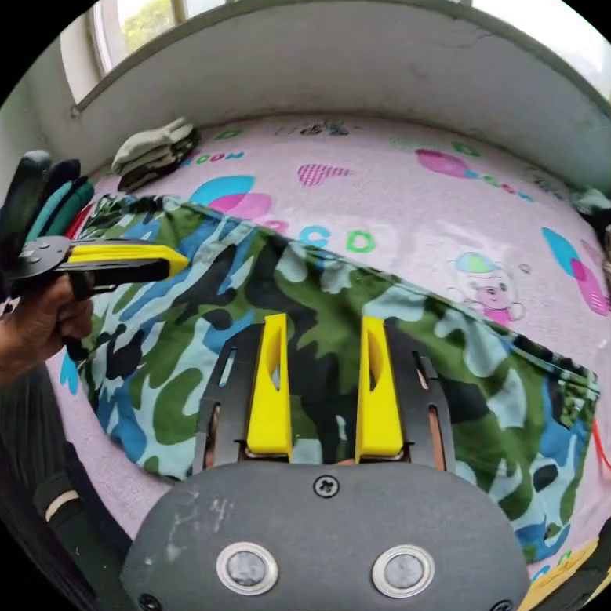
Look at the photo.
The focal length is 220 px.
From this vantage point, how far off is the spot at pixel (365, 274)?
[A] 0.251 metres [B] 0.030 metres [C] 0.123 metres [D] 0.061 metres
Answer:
A
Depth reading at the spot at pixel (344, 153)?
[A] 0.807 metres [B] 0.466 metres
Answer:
B
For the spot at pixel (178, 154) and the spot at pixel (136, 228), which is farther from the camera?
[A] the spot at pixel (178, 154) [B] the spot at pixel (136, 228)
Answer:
A
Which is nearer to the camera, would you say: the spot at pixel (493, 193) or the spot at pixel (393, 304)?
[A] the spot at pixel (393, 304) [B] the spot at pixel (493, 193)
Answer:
A
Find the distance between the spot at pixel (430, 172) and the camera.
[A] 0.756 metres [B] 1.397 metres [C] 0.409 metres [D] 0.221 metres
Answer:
C
